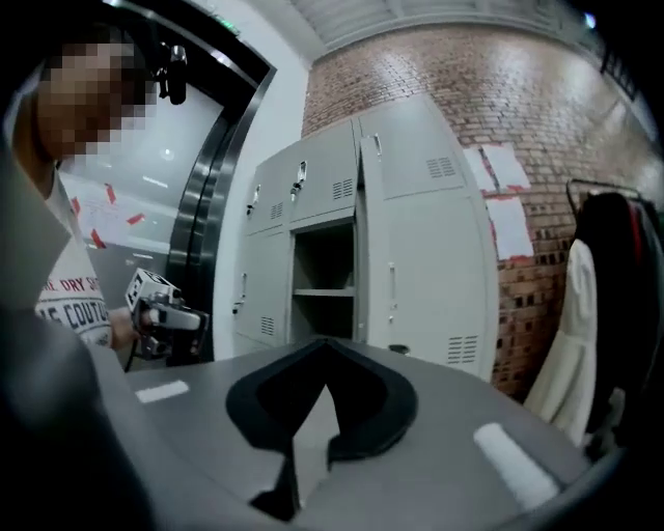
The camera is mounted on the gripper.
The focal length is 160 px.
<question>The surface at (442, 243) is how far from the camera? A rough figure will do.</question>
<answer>12 in</answer>
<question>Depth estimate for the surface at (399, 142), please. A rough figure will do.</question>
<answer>16 in</answer>
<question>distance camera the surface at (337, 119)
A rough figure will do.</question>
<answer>43 in</answer>
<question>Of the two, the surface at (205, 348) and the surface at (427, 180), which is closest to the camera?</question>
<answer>the surface at (427, 180)</answer>
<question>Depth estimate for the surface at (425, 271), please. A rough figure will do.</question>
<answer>13 in</answer>
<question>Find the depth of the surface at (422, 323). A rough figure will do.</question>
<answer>12 in</answer>
